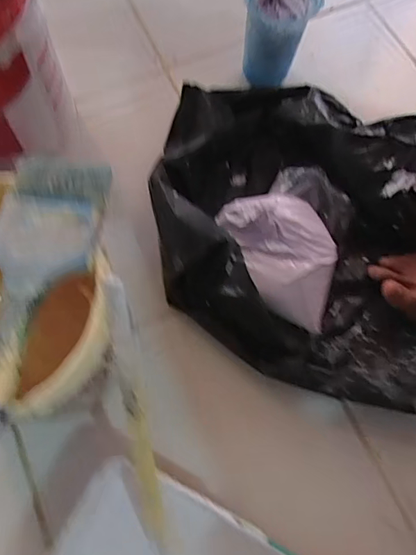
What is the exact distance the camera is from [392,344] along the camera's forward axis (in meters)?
0.49

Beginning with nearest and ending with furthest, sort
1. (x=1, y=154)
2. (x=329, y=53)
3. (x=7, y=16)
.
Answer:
1. (x=7, y=16)
2. (x=1, y=154)
3. (x=329, y=53)

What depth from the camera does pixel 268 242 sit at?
0.49m

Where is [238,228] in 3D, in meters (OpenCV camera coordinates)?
(0.032, -0.055, 0.490)

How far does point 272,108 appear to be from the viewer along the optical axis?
1.749 ft

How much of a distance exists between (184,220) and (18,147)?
222 mm

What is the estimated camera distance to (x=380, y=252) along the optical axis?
0.52 metres

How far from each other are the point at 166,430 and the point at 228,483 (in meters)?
0.08

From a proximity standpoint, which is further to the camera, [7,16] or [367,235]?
[367,235]

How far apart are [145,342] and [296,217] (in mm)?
214

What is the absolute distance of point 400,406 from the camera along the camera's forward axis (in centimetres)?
45.7

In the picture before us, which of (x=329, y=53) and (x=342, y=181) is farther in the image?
(x=329, y=53)

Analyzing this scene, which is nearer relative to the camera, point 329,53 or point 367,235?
point 367,235

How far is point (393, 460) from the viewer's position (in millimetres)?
473

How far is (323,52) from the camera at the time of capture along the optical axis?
24.69 inches

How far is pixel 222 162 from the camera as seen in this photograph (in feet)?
1.82

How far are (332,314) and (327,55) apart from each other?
1.228ft

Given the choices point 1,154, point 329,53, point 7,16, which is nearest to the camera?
point 7,16

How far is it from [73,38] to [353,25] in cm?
40.1

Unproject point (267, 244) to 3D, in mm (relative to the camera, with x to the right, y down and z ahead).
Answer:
(62, -37, 486)

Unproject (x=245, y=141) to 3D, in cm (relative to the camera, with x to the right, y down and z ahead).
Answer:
(4.5, -17.0, 54.9)

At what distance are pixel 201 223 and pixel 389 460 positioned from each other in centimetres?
30.4

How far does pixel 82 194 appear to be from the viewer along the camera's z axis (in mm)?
299
